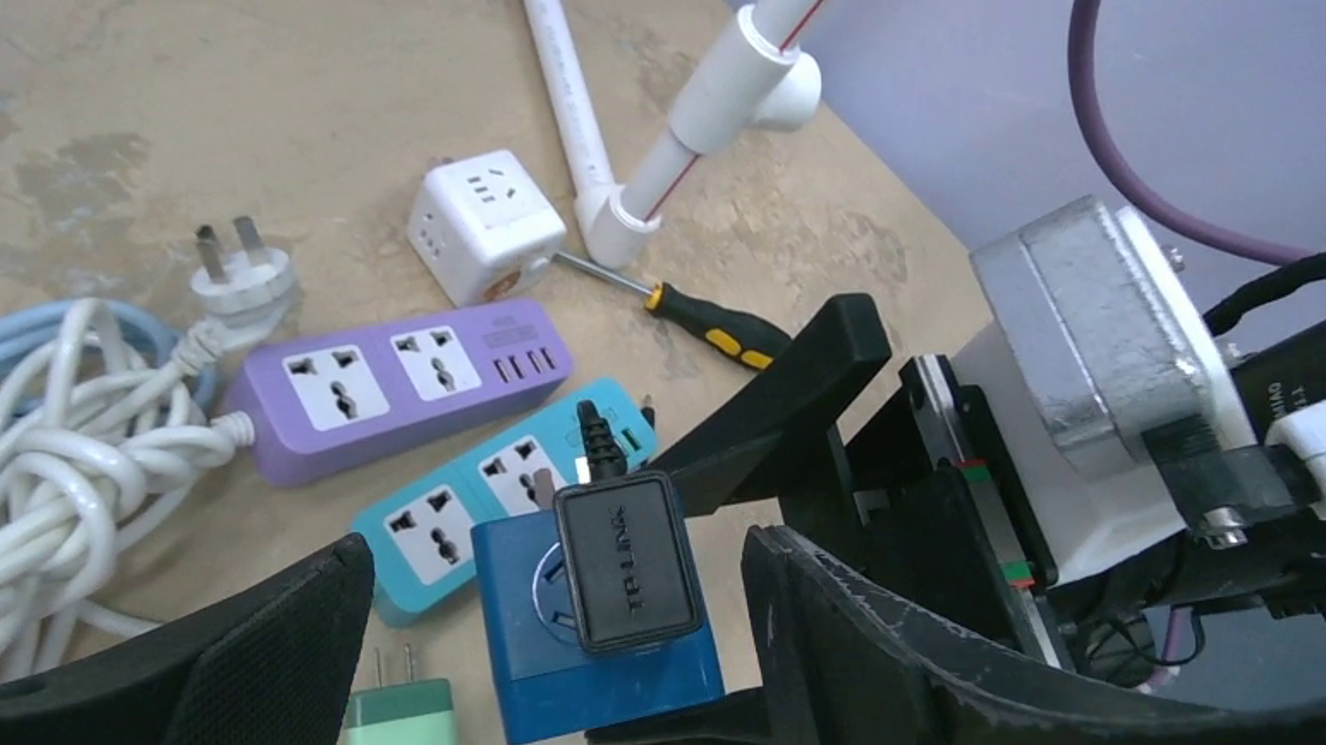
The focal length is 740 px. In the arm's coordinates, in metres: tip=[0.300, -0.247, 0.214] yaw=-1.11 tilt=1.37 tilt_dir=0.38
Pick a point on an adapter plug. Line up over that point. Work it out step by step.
Adapter plug: pixel (246, 282)
Where the gripper would land: (496, 603)
Gap right in the image ≈ -0.085 m
Gap up in the image ≈ 0.116 m
Image right, in the arm's axes = (cos(yaw), sin(yaw)) = (cos(-1.11), sin(-1.11)) = (0.445, -0.896)
Image up, in the arm's axes = (-sin(yaw), cos(yaw)) = (0.896, 0.445)
Move = gap right × image right + gap up × image up = -0.085 × (0.445, -0.896) + 0.116 × (0.896, 0.445) = (0.066, 0.128) m
New position = tip + move = (0.300, -0.247) + (0.066, 0.128) = (0.366, -0.119) m
Length of the move = √(0.066² + 0.128²) = 0.144 m
Lined up before moving (within 0.02 m)? 0.144 ≥ 0.02, so no
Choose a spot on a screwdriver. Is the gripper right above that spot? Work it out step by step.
Screwdriver: pixel (751, 342)
Where the gripper would land: (496, 603)
Gap right in the image ≈ 0.181 m
Gap up in the image ≈ 0.212 m
Image right, in the arm's axes = (cos(yaw), sin(yaw)) = (cos(-1.11), sin(-1.11)) = (0.445, -0.896)
Image up, in the arm's axes = (-sin(yaw), cos(yaw)) = (0.896, 0.445)
Move = gap right × image right + gap up × image up = 0.181 × (0.445, -0.896) + 0.212 × (0.896, 0.445) = (0.270, -0.068) m
New position = tip + move = (0.300, -0.247) + (0.270, -0.068) = (0.570, -0.315) m
Length of the move = √(0.270² + (-0.068)²) = 0.278 m
Lined up (within 0.02 m)? 0.278 ≥ 0.02, so no
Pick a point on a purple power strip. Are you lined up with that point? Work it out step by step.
Purple power strip: pixel (358, 393)
Where the gripper would land: (496, 603)
Gap right in the image ≈ -0.040 m
Gap up in the image ≈ 0.104 m
Image right, in the arm's axes = (cos(yaw), sin(yaw)) = (cos(-1.11), sin(-1.11)) = (0.445, -0.896)
Image up, in the arm's axes = (-sin(yaw), cos(yaw)) = (0.896, 0.445)
Move = gap right × image right + gap up × image up = -0.040 × (0.445, -0.896) + 0.104 × (0.896, 0.445) = (0.075, 0.082) m
New position = tip + move = (0.300, -0.247) + (0.075, 0.082) = (0.375, -0.165) m
Length of the move = √(0.075² + 0.082²) = 0.111 m
Lined up (within 0.02 m)? 0.111 ≥ 0.02, so no
